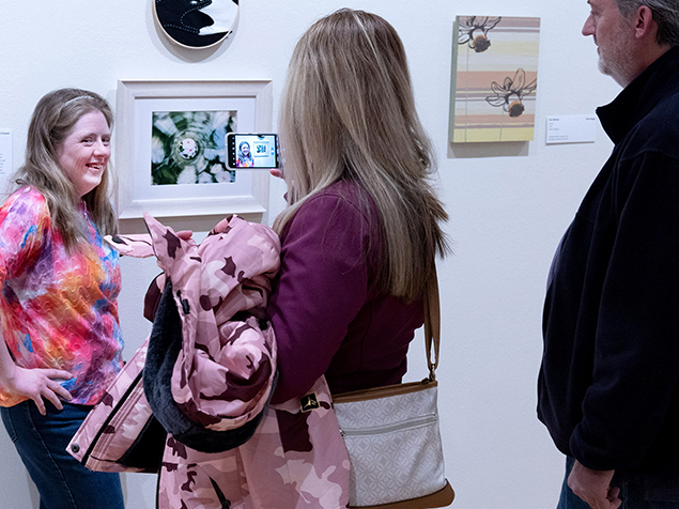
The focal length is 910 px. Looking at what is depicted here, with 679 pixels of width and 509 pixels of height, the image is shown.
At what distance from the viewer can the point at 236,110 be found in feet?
8.85

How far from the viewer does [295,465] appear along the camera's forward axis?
1526 millimetres

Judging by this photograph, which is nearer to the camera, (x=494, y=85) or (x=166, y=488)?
(x=166, y=488)

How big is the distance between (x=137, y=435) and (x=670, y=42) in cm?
118

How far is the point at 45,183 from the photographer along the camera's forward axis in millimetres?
2292

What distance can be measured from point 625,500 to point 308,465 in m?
0.60

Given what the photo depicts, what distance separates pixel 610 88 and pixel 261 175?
130 cm

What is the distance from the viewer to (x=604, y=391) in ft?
5.06

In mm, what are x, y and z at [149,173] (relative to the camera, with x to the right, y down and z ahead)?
(-551, -234, 2642)

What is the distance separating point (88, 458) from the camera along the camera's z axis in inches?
62.8

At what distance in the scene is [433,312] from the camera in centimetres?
167

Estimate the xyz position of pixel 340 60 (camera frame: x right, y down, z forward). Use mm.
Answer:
(2, -333, 1560)

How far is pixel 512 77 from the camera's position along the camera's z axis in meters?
3.01

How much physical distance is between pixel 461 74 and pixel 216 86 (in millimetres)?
800

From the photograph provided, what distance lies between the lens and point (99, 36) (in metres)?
2.54

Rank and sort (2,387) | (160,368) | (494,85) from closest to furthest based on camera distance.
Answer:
(160,368) < (2,387) < (494,85)

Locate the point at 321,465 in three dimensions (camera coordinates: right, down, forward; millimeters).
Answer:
(-31, 356, 1538)

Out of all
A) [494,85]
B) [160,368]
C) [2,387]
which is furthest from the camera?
[494,85]

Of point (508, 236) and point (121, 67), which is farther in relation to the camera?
point (508, 236)

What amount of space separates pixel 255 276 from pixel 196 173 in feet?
4.29

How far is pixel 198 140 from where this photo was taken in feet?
8.79

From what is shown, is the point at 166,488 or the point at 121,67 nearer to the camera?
the point at 166,488

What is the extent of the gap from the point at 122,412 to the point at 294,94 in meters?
0.63
